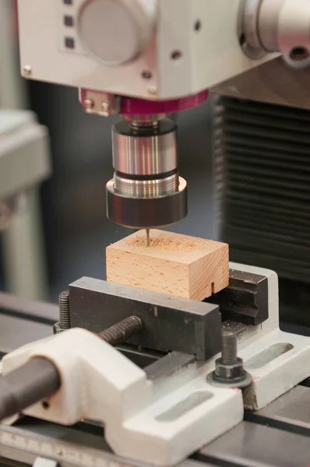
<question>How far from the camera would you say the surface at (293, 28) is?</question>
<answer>97 centimeters, roughly.</answer>
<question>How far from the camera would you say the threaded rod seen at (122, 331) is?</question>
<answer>104 centimeters, roughly.</answer>
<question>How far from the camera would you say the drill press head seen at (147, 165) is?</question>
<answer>101 centimeters, roughly.</answer>
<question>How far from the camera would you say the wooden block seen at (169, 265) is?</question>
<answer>106 centimeters, roughly.</answer>
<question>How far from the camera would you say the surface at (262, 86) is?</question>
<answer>115 centimeters, roughly.</answer>
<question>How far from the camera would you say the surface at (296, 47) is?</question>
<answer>98 centimeters, roughly.</answer>
